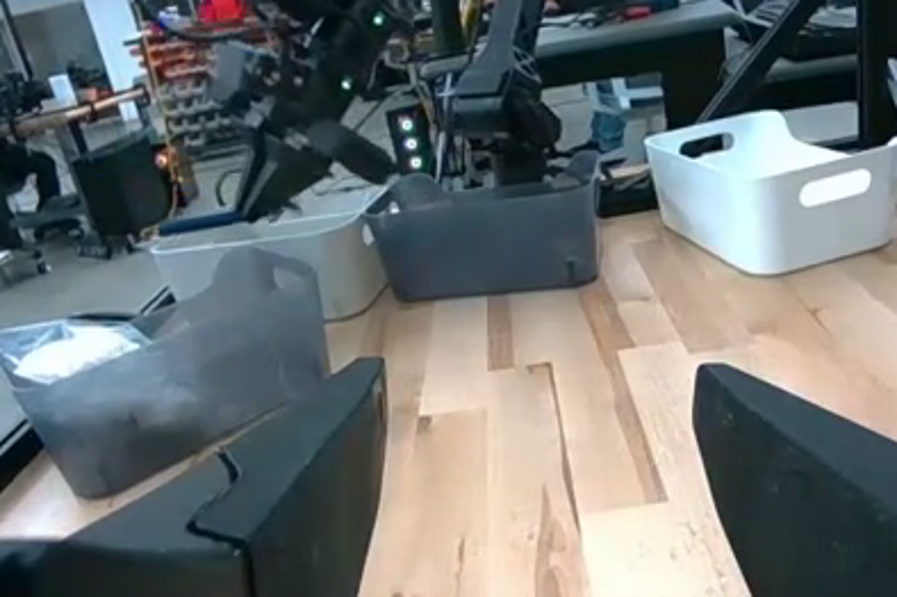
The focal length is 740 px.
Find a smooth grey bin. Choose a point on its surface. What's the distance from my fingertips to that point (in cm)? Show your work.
Where the fingertips would meet: at (543, 391), depth ≈ 11.0 cm
Smooth grey bin: at (476, 242), depth ≈ 51.4 cm
Ahead = object depth − fingertip depth = 51.4 − 11.0 = 40.4 cm
Right of the fingertips ≈ -0.9 cm
Down from the fingertips ≈ -3.3 cm
Distance = √(ahead² + right² + down²) = √(40.4² + (-0.9)² + (-3.3)²) = 40.5 cm
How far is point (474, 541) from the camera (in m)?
0.29
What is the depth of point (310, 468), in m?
0.07
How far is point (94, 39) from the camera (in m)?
3.60
